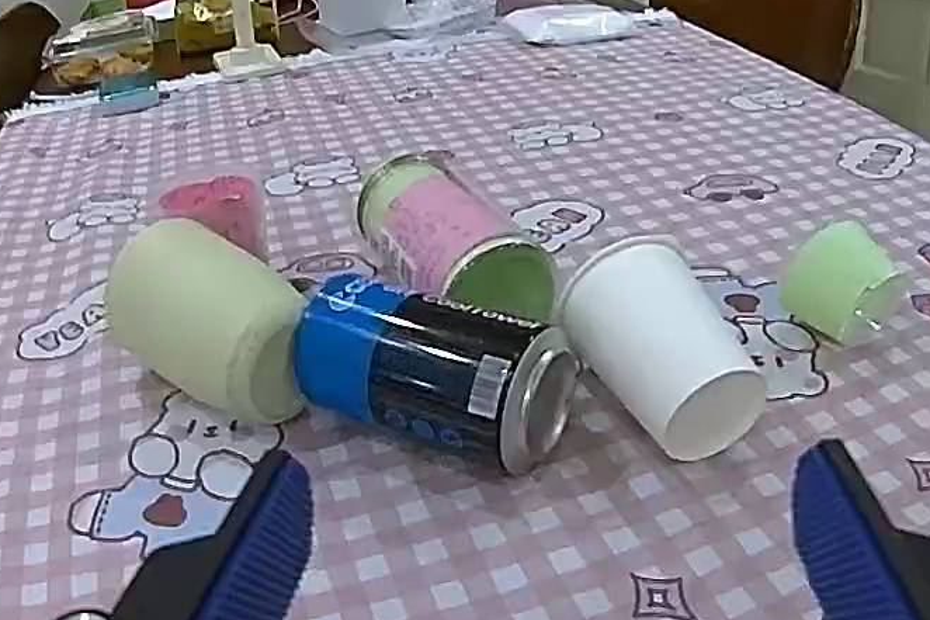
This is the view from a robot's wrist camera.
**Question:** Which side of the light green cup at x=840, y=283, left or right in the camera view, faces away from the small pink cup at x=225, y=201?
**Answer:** Right

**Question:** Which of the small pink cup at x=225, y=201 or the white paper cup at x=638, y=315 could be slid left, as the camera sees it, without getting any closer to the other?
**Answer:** The small pink cup

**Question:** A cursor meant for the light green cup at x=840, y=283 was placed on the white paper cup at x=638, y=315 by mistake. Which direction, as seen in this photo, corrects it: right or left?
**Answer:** Right

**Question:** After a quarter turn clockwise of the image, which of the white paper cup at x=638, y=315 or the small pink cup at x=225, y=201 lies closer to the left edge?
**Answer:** The white paper cup

